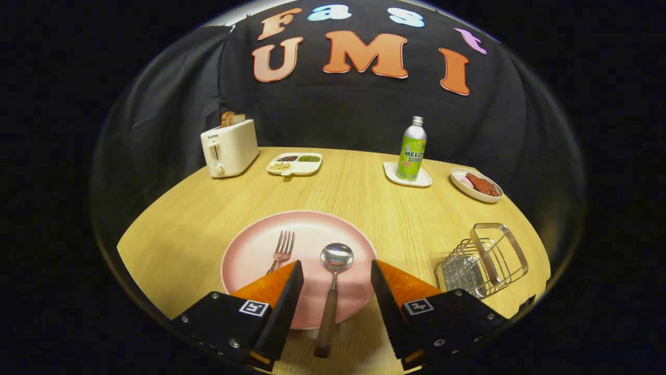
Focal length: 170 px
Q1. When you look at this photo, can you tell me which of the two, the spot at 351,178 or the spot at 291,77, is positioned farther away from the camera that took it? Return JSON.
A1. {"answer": "spot at 291,77"}

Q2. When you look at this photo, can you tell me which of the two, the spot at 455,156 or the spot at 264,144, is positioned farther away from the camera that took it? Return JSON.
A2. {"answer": "spot at 264,144"}

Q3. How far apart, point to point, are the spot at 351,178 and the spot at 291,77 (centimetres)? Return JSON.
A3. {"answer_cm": 61.4}

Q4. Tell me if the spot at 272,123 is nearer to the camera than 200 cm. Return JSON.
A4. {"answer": true}

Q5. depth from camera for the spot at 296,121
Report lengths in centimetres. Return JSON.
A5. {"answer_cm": 70.6}

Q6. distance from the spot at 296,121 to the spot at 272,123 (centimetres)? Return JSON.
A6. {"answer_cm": 13.3}

